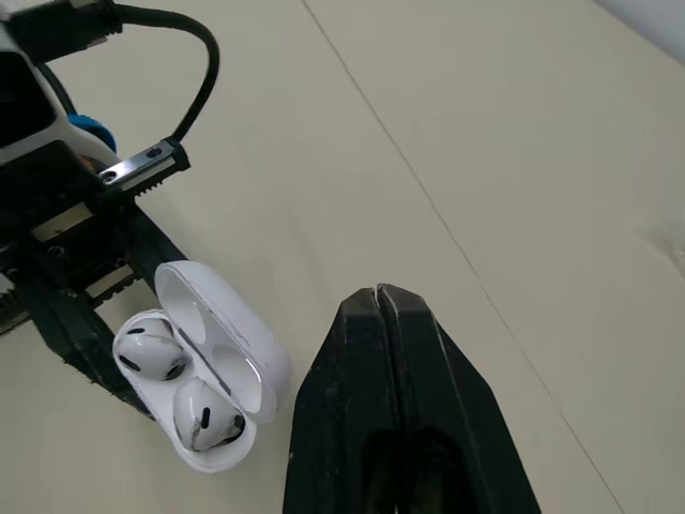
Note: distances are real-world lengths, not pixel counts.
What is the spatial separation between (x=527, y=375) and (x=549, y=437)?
0.124 ft

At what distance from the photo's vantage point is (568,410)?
25.7cm

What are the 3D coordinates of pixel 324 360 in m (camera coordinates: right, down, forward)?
(-0.003, 0.017, 0.071)

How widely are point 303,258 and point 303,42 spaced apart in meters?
0.28

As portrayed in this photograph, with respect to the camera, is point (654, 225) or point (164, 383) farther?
point (654, 225)

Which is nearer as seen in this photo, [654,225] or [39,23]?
[39,23]

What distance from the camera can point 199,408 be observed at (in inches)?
4.49

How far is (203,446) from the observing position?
116mm

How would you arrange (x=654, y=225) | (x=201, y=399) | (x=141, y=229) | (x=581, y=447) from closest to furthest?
(x=201, y=399) → (x=141, y=229) → (x=581, y=447) → (x=654, y=225)

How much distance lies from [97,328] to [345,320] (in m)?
0.10

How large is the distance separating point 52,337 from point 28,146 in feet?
0.20

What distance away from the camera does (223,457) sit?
0.391 ft

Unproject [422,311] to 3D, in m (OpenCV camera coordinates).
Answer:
(0.014, 0.010, 0.077)

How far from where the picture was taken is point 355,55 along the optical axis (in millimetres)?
452

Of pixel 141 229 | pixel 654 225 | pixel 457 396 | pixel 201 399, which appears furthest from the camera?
pixel 654 225

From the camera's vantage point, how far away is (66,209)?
0.474ft

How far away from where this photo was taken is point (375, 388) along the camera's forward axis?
0.204ft

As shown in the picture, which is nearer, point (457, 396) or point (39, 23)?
point (457, 396)

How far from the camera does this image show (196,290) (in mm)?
115

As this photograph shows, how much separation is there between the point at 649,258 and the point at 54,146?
390 millimetres

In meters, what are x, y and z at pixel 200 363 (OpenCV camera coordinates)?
(-0.041, 0.030, 0.120)

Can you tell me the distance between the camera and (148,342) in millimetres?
124

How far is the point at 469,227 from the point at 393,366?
282 millimetres
